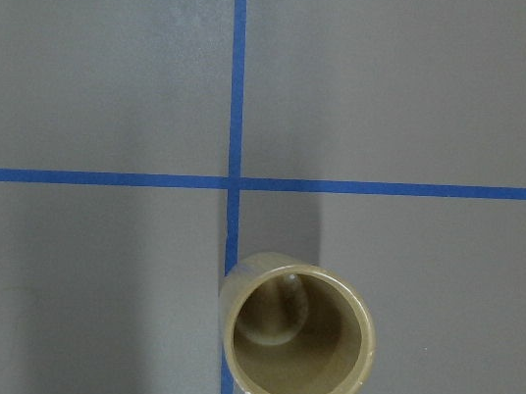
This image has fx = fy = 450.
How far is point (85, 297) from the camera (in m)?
0.362
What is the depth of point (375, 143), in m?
0.379
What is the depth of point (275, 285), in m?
0.361
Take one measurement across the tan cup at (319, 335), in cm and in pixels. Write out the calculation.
Real span ~ 8.2 cm
Edges: (222, 335), (374, 335)
Span in the image = 374 - 222 = 152 px
